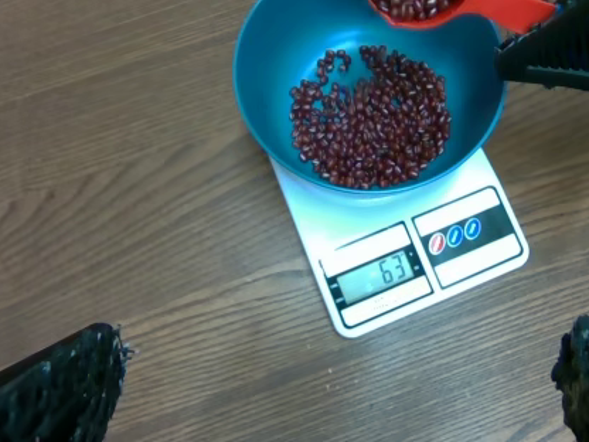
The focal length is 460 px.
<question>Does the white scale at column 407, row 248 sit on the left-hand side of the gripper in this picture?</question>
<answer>No</answer>
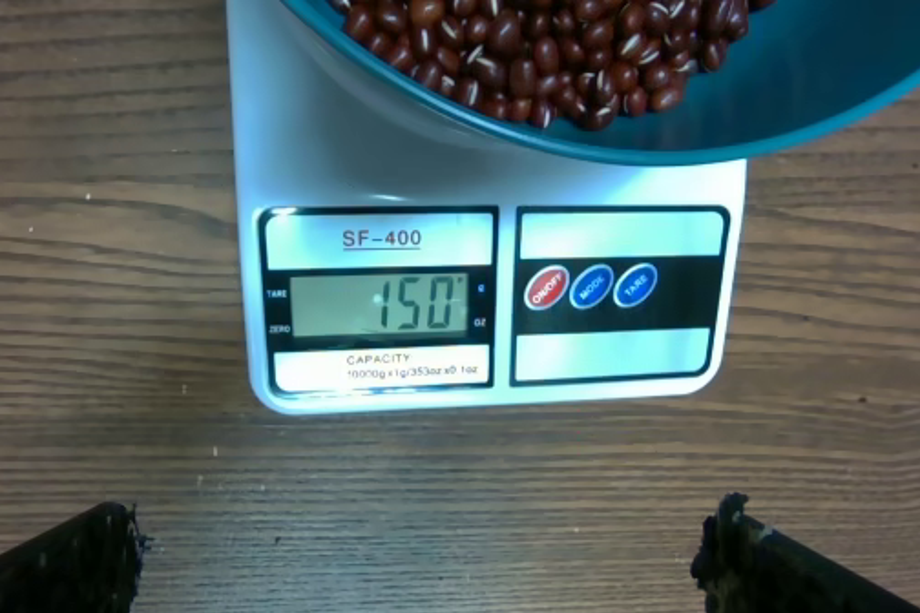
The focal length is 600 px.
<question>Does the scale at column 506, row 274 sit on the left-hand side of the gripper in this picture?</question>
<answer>No</answer>
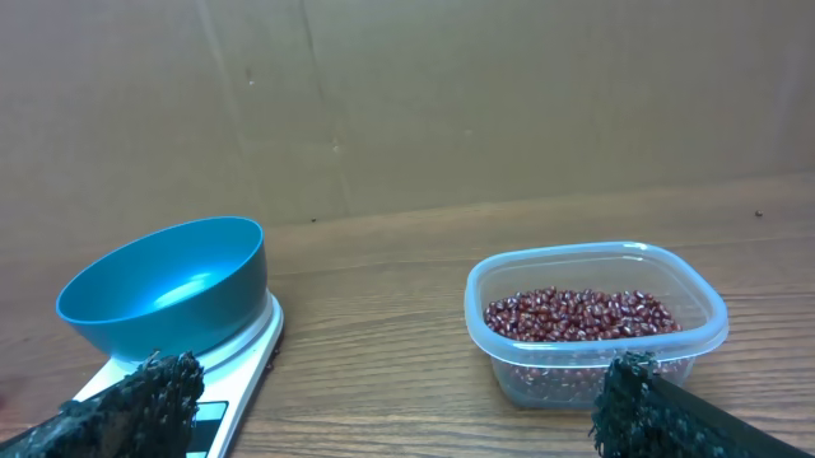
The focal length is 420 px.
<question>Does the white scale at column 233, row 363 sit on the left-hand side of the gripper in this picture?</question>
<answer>Yes</answer>
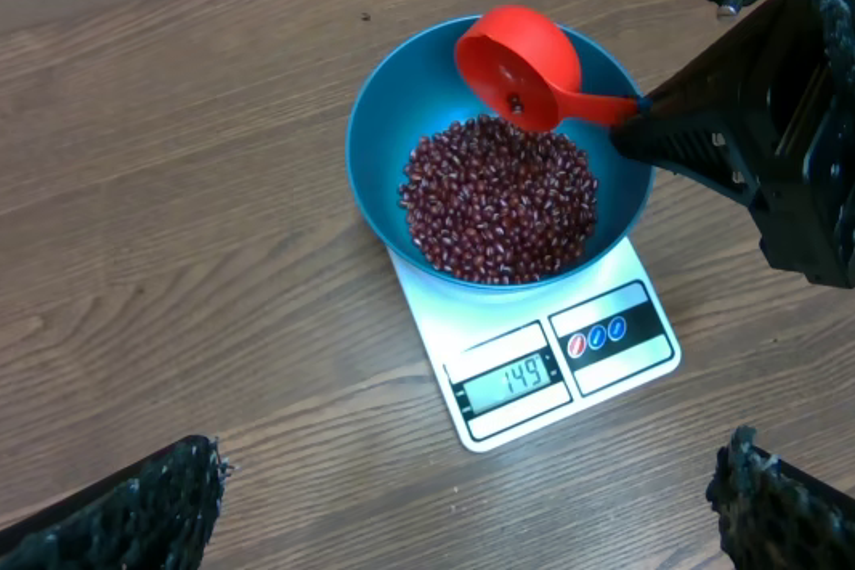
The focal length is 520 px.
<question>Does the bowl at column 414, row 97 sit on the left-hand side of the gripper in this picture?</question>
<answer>Yes</answer>
